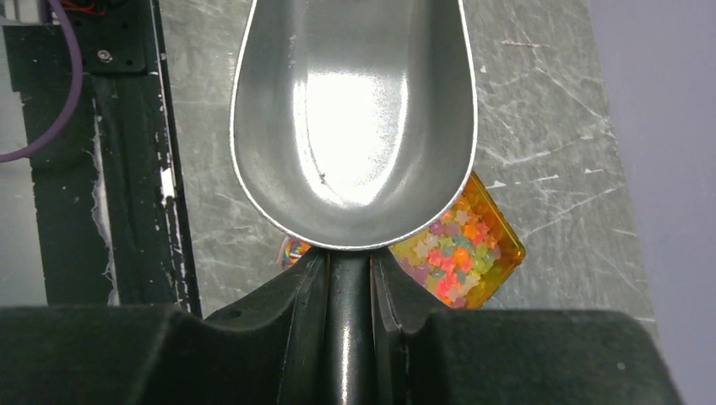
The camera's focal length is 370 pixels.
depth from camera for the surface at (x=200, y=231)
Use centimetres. Around 39.1 centimetres
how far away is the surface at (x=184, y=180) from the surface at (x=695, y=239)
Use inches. Around 29.0 inches
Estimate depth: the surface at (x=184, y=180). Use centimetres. Around 39.1 centimetres
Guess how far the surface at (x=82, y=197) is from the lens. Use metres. Around 0.351 metres
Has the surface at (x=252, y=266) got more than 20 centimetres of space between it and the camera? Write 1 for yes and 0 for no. 1
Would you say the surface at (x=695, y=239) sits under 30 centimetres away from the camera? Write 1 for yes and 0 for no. 0
